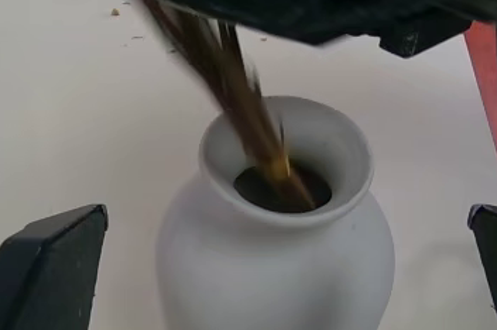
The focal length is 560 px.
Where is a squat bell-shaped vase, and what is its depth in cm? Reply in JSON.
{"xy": [274, 282], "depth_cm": 15.7}
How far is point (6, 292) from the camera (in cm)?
6.8
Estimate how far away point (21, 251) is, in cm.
7.6
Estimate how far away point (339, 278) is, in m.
0.160
